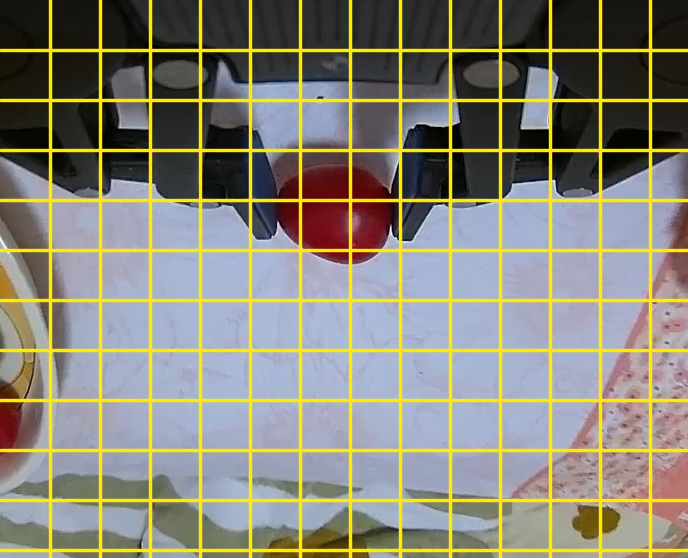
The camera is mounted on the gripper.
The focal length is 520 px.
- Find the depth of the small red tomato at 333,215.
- 14 centimetres
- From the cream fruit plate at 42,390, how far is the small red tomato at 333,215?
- 14 centimetres
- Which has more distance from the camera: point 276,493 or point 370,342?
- Point 276,493
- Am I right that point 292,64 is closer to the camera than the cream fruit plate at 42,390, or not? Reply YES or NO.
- YES
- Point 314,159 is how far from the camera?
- 18 centimetres
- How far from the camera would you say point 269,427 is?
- 24 centimetres
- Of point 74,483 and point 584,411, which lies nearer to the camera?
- Point 584,411
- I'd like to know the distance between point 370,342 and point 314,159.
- 8 centimetres
